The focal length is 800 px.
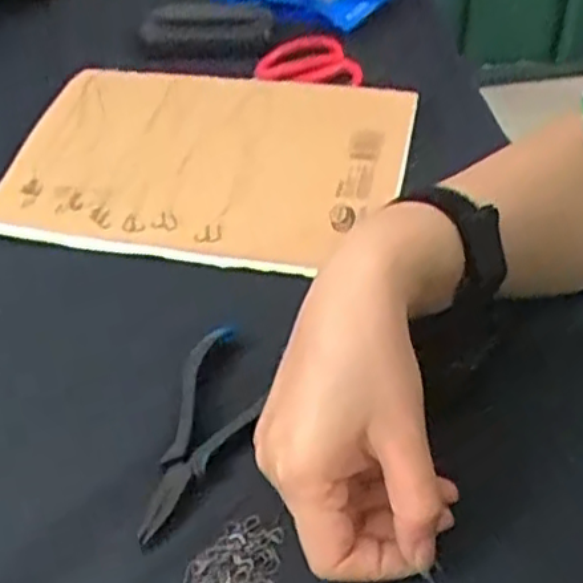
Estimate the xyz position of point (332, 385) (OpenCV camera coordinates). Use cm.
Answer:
(1.7, 3.9, 32.9)

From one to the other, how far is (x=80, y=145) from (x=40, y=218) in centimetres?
6.5

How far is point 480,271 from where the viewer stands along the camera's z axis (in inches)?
14.82

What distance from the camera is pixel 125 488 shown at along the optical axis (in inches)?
14.92

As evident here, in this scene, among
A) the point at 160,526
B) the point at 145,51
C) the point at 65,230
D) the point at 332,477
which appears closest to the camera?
the point at 332,477

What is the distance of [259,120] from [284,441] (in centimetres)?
29.9

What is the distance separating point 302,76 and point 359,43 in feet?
0.194

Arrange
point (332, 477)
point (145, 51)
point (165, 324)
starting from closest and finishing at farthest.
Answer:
1. point (332, 477)
2. point (165, 324)
3. point (145, 51)

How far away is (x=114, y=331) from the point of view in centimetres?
46.9

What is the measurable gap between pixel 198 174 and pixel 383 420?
266 mm

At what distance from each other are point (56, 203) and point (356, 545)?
1.022ft

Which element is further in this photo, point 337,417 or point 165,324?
point 165,324

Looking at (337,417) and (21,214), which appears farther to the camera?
(21,214)

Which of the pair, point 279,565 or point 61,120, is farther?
point 61,120

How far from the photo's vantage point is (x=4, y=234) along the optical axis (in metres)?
0.522

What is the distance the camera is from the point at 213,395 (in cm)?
42.1

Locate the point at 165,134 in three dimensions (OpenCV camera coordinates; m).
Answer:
(-0.088, -0.109, 0.564)

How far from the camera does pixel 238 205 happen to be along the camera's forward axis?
1.695ft

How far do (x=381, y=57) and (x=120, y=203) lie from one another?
0.773ft

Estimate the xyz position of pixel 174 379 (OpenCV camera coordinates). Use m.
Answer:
(-0.064, 0.048, 0.439)

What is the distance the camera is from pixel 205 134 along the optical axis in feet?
1.815

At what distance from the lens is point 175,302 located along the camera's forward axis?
1.562 ft

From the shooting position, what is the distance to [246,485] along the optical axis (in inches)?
14.75
